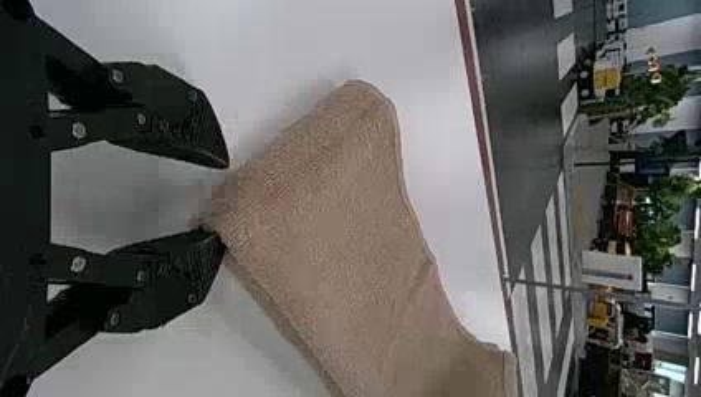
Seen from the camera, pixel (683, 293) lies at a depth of 8.73 m.
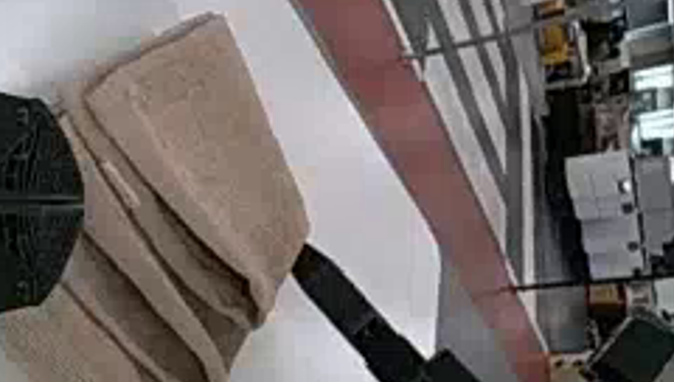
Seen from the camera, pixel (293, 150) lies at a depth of 0.54 m.
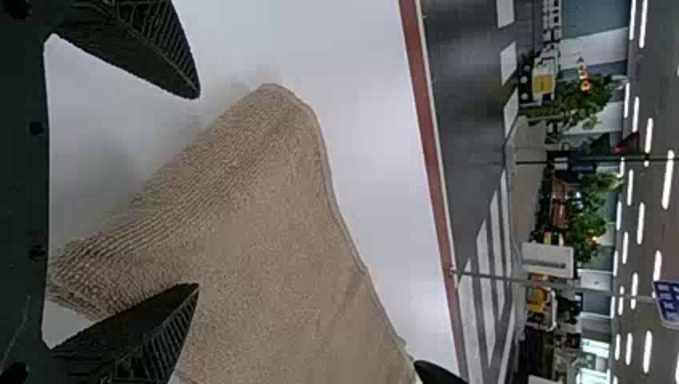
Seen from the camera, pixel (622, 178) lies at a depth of 9.30 m.
